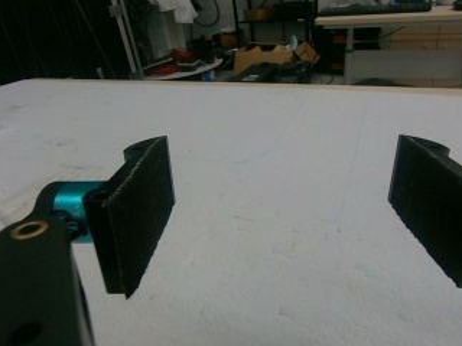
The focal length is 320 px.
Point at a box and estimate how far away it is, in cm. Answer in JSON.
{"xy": [257, 52], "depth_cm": 245.8}
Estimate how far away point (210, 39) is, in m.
3.051
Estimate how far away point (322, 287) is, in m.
0.156
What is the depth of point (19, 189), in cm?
26.3
